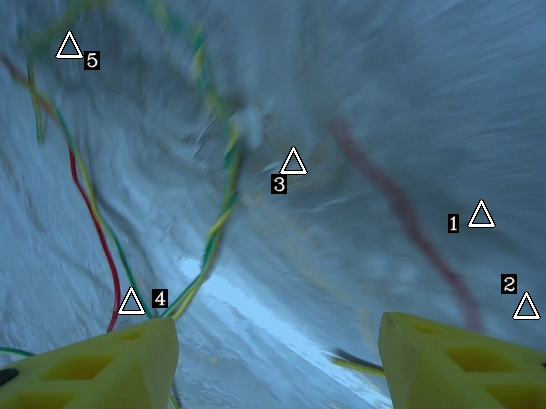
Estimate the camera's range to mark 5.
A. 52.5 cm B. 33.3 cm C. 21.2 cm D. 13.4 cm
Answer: C. 21.2 cm
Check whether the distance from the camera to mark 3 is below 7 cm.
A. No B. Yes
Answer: A. No
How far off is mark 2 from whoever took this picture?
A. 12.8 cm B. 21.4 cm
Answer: A. 12.8 cm
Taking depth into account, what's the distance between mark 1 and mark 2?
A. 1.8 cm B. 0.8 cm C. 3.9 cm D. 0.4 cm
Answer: C. 3.9 cm
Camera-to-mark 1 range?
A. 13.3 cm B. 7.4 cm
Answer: A. 13.3 cm
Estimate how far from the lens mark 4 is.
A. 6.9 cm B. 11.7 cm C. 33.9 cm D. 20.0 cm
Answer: D. 20.0 cm
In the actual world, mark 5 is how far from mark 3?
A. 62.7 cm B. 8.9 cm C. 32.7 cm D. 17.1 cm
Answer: D. 17.1 cm
